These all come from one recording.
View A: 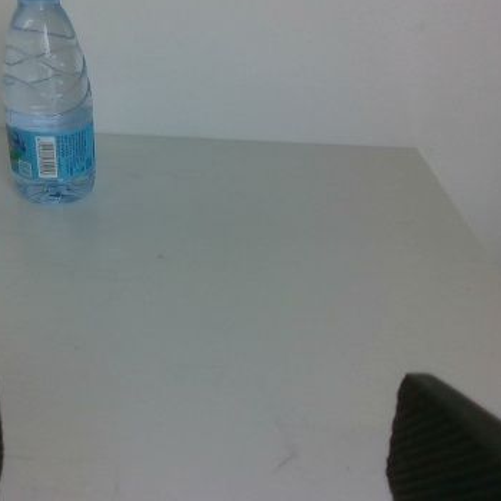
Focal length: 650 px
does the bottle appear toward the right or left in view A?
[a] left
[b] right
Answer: a
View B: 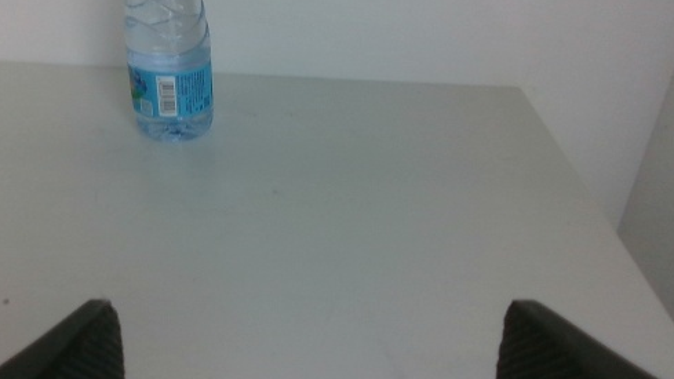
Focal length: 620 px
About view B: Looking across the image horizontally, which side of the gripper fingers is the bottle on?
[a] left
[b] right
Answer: a
